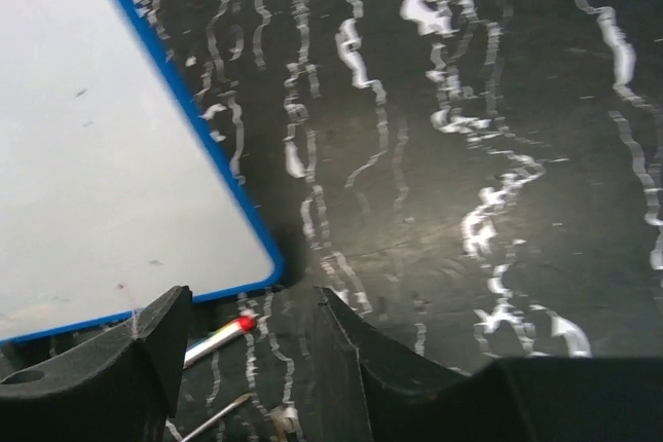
The gap between the jaw tips and the red marker cap near (244, 321) is about 15.3 cm.
The gap between the jaw tips and the whiteboard near (41, 198) is about 14.8 cm.
